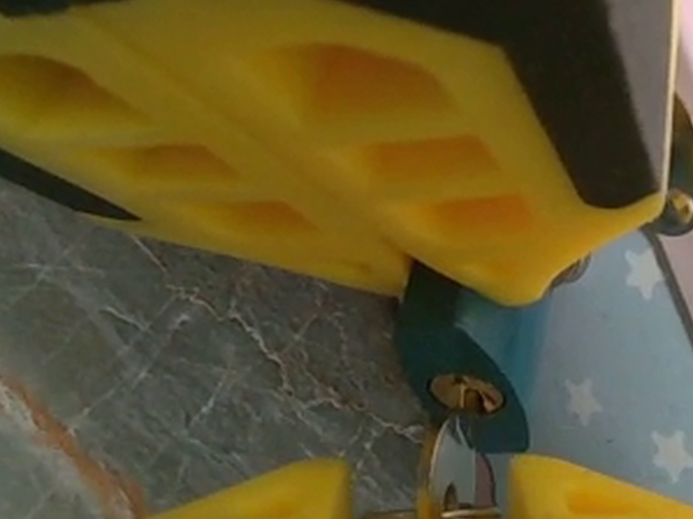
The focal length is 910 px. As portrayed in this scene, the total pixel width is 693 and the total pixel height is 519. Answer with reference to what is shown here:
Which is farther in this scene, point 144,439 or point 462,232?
point 144,439

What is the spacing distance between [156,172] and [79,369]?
8.0 cm

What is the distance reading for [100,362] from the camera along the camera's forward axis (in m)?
0.138

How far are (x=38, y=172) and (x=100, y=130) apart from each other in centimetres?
1.1

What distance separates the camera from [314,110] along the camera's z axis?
5.0 cm

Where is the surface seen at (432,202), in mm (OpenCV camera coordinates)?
(6, -4, 64)

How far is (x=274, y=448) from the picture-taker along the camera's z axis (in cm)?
14.6

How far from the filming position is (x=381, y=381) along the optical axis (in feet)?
0.520

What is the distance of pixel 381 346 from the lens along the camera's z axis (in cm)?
16.1

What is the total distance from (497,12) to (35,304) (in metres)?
0.112

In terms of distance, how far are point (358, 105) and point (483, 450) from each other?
0.205 feet

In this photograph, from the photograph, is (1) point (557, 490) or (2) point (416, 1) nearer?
(2) point (416, 1)

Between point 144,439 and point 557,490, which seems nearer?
point 557,490

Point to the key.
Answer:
(457,476)

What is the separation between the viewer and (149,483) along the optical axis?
0.136 metres

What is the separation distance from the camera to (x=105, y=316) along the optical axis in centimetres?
14.0

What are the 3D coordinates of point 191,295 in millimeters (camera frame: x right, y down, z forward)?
(-24, 5, 147)

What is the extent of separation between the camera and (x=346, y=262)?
84 mm
